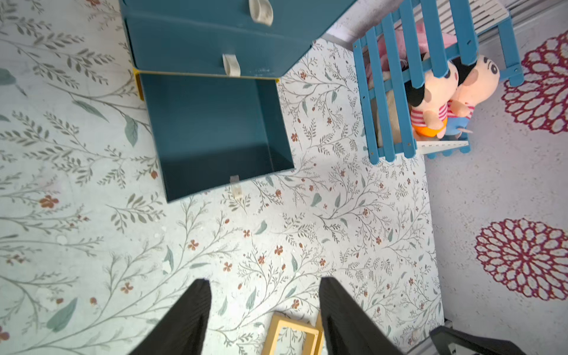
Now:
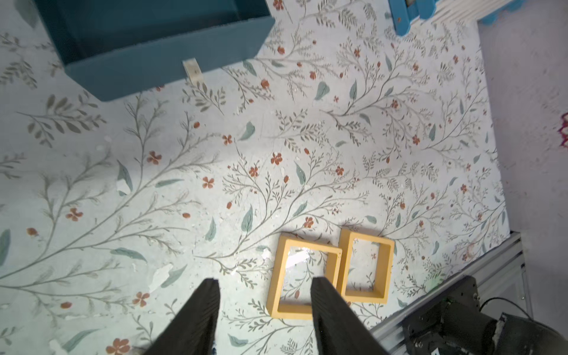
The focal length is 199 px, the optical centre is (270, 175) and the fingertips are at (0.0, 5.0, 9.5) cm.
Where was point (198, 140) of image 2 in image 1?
[226, 233]
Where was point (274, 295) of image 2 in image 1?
out of view
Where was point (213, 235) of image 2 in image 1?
[224, 311]
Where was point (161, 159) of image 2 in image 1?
[197, 246]
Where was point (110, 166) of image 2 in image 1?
[161, 249]
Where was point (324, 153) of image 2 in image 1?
[313, 247]
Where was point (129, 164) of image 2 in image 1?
[174, 248]
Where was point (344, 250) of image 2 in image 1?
[320, 331]
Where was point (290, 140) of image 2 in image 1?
[290, 236]
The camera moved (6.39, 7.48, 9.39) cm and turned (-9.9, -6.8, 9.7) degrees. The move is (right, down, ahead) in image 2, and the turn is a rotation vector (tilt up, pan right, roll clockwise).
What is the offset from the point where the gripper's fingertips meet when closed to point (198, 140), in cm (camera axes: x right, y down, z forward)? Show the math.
Same point in image 1: (226, 233)
Lens distortion: small, but non-square pixels can throw off triangulation
Estimated depth ≈ 23.2 cm
Right of the camera ≈ -8.3 cm
Down from the camera ≈ -3.8 cm
From the fingertips = (right, down, depth) − fingertips = (-8.3, -3.8, 23.2) − (0.0, 5.0, 9.5) = (-8.3, -8.8, 13.7) cm
Between the fingers? no
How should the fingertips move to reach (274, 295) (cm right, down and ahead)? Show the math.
Same point in image 1: out of view, so can't triangulate
Estimated depth ≈ 24.2 cm
Right of the camera ≈ 0.5 cm
Down from the camera ≈ 13.7 cm
From the fingertips = (right, down, depth) − fingertips = (0.5, 13.7, 24.2) − (0.0, 5.0, 9.5) = (0.5, 8.7, 14.7) cm
Between the fingers? no
